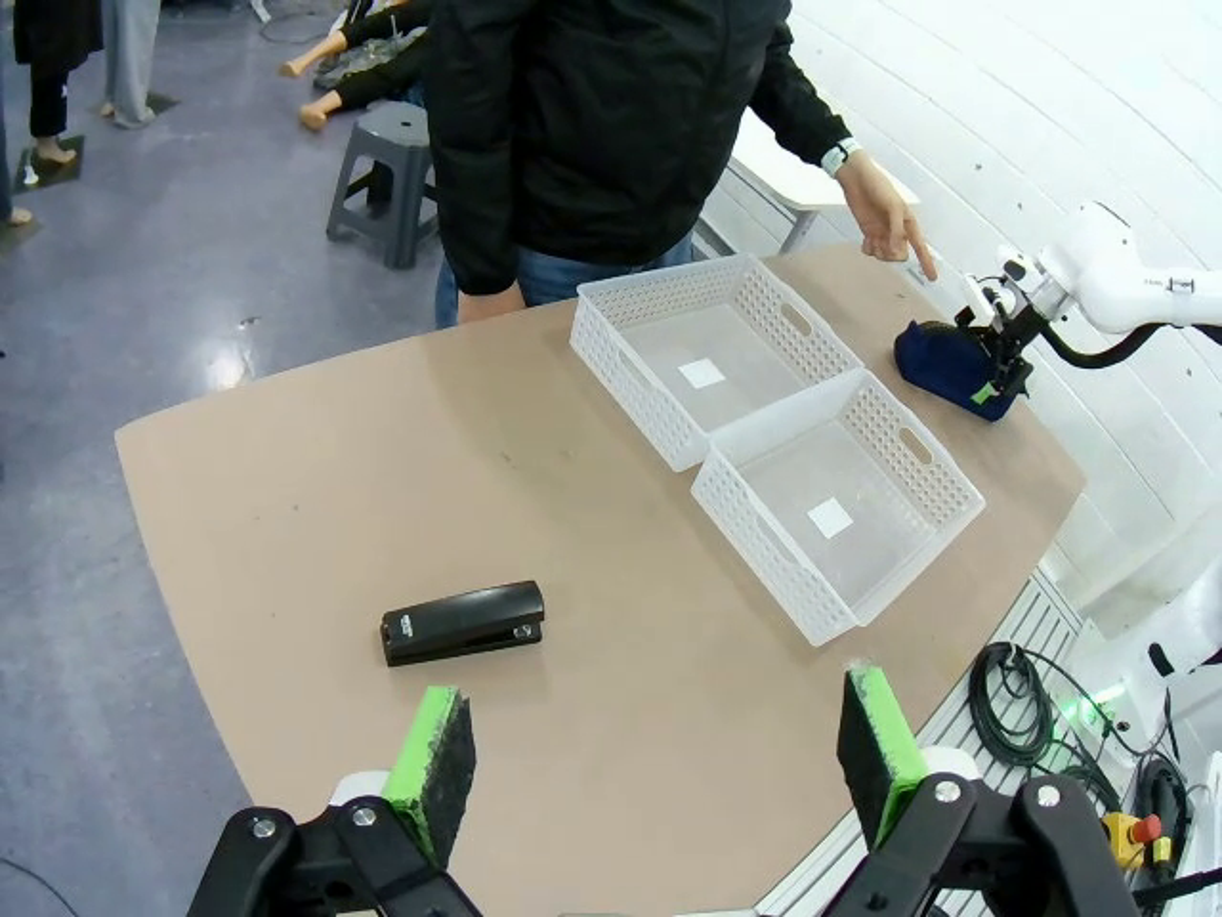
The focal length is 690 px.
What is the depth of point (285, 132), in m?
2.264
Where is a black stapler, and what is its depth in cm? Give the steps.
Position in the image: (464, 621)
Edge pixels: (381, 639), (544, 609)
Apparent span = √((544 − 381)² + (639 − 609)²) = 166 px
Real span ≈ 11.7 cm
Distance = focal length × real span ÷ apparent span = 690 × 11.7 ÷ 166 = 48.6 cm
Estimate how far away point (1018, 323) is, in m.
0.784
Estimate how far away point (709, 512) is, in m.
0.655
